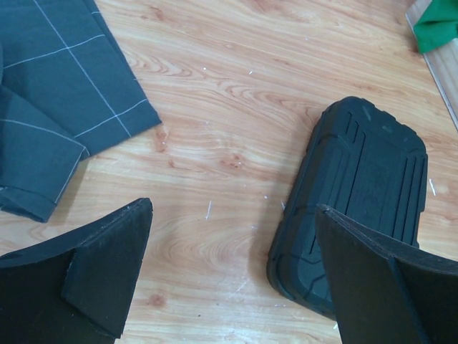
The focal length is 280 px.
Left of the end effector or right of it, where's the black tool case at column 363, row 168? right
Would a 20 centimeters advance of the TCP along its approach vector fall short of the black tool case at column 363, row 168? no
